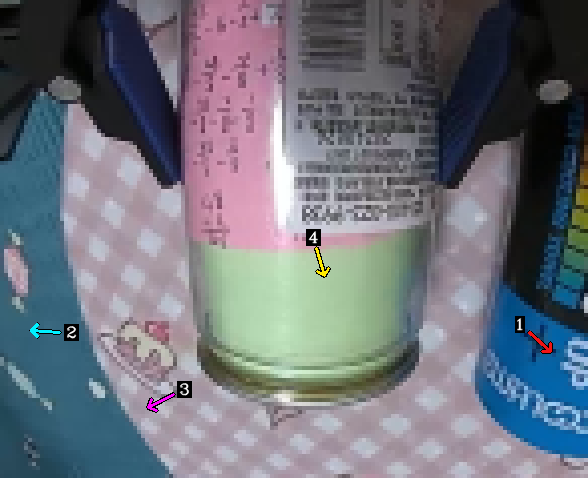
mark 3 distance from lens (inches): 9.9
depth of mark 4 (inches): 3.7
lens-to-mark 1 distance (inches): 4.0
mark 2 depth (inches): 28.5
